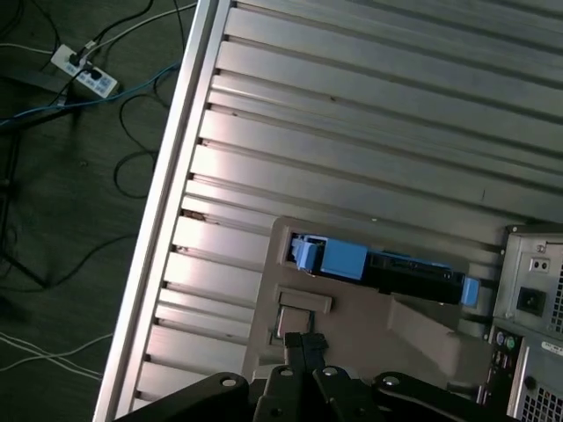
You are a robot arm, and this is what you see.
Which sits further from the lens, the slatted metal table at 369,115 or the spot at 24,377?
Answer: spot at 24,377
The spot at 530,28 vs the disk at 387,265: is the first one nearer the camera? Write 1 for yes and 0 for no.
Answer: 0
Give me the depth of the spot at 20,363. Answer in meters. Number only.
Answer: 1.173
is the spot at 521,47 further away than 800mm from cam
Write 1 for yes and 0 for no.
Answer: 0
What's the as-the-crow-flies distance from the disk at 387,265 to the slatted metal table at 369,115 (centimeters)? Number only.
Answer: 21.9
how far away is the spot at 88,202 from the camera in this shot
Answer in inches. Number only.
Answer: 47.2
